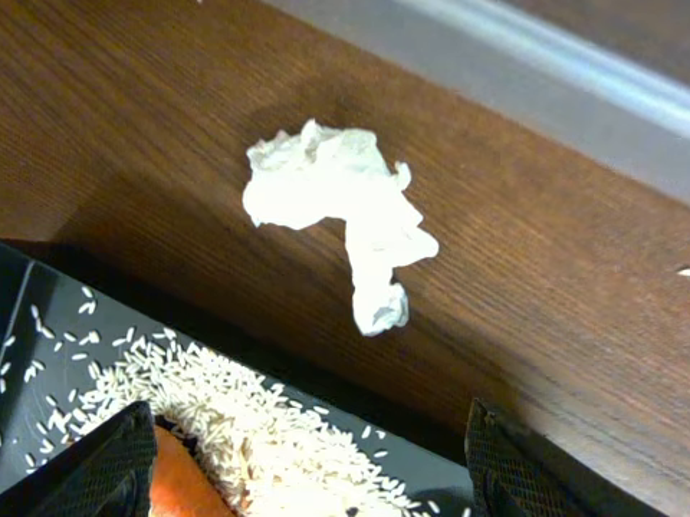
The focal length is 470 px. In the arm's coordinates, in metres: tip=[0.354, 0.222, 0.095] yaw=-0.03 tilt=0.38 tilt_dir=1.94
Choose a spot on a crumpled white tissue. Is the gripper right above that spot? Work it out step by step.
Crumpled white tissue: at (335, 201)
Where the gripper would land: (349, 314)
Error right in the picture ≈ -0.005 m
Error up in the picture ≈ 0.046 m
Picture right, in the arm's axes = (cos(yaw), sin(yaw)) = (cos(-0.03), sin(-0.03)) = (1.000, -0.030)
Picture up, in the arm's axes = (-sin(yaw), cos(yaw)) = (0.030, 1.000)
Move = error right × picture right + error up × picture up = -0.005 × (1.000, -0.030) + 0.046 × (0.030, 1.000) = (-0.004, 0.046) m
New position = tip + move = (0.354, 0.222) + (-0.004, 0.046) = (0.350, 0.268) m
Length of the move = √((-0.004)² + 0.046²) = 0.046 m
Lined up (within 0.02 m)? 0.046 ≥ 0.02, so no
